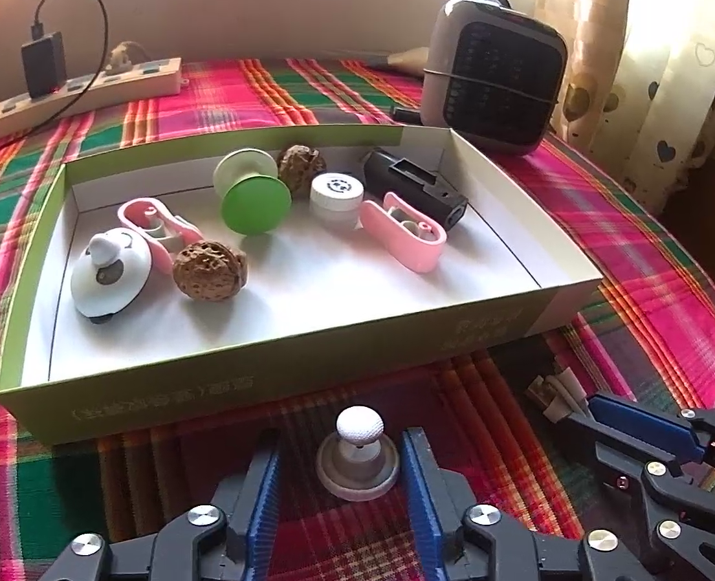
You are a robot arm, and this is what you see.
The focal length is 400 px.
Question: So which is further, the spot at (x=492, y=141) or the spot at (x=238, y=236)?
1: the spot at (x=238, y=236)
2: the spot at (x=492, y=141)
Answer: 2

Question: depth check: the spot at (x=444, y=314) vs the spot at (x=393, y=160), which is farther
1: the spot at (x=393, y=160)
2: the spot at (x=444, y=314)
Answer: 1

Question: Camera-to-spot at (x=115, y=491) range?
1: 0.099 metres
2: 0.290 metres
3: 0.170 metres
Answer: 1

Question: Is the spot at (x=250, y=4) further back in the scene than the spot at (x=125, y=484)?
1: No
2: Yes
Answer: 2

